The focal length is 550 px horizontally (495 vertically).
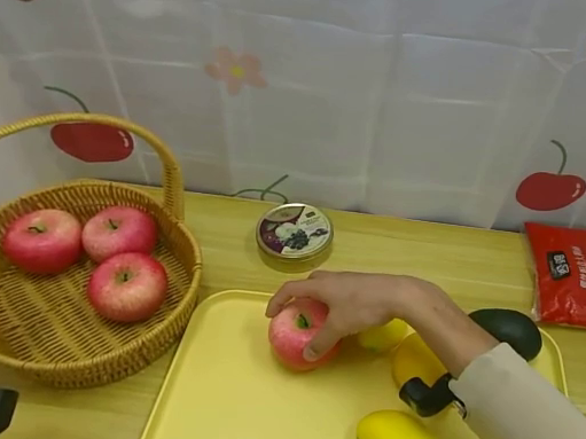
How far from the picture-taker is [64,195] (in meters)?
0.733

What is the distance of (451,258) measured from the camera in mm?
715

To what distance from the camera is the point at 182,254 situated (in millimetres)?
705

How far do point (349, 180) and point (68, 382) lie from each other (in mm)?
399

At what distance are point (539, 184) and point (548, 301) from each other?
17.3 centimetres

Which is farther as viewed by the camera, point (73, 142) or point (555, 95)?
point (73, 142)

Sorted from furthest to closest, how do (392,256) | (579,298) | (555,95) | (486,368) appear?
(392,256) > (579,298) > (555,95) > (486,368)

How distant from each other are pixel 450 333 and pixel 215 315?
0.308m

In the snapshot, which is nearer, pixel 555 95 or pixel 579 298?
pixel 555 95

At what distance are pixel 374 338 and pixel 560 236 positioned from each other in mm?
308

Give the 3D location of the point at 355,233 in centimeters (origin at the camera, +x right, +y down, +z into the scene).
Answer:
(8.7, 2.2, 77.0)

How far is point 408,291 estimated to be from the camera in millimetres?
499

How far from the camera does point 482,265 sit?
0.704m

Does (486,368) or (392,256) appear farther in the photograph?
(392,256)

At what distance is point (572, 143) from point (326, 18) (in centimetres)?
34.7

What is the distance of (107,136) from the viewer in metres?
0.756

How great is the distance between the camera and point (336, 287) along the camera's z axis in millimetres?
544

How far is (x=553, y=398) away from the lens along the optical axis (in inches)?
16.00

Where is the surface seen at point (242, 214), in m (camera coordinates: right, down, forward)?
(-0.068, -0.009, 0.795)

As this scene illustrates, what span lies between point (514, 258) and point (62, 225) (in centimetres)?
55.8

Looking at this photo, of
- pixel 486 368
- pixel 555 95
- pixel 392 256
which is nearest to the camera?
pixel 486 368

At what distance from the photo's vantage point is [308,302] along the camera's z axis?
60.6 cm

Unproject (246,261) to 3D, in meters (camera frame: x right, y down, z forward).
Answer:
(-0.058, 0.061, 0.755)
